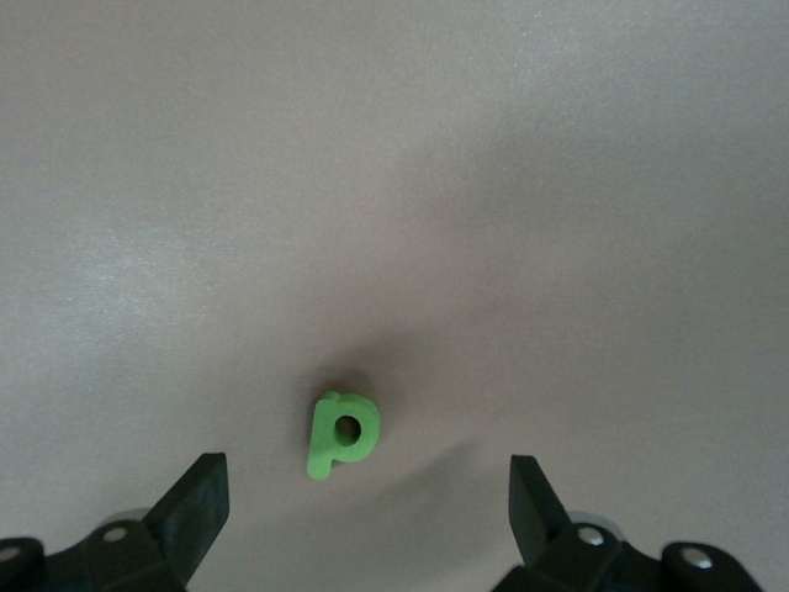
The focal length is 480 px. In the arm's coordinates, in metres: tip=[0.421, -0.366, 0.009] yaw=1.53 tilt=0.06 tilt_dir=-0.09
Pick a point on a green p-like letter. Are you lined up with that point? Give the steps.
Green p-like letter: at (347, 419)
Spot straight below the gripper: (371, 456)
Error right in the picture: about -0.009 m
Error up in the picture: about 0.016 m
Picture right, in the arm's axes = (cos(yaw), sin(yaw)) = (cos(1.53), sin(1.53)) = (0.041, 0.999)
Picture up, in the arm's axes = (-sin(yaw), cos(yaw)) = (-0.999, 0.041)
Move = error right * picture right + error up * picture up = -0.009 * (0.041, 0.999) + 0.016 * (-0.999, 0.041) = (-0.016, -0.008) m
New position = tip + move = (0.421, -0.366) + (-0.016, -0.008) = (0.405, -0.374) m
Distance to move = sqrt((-0.016)^2 + (-0.008)^2) = 0.018 m
Lined up (within 0.02 m)? 0.018 < 0.02, so yes
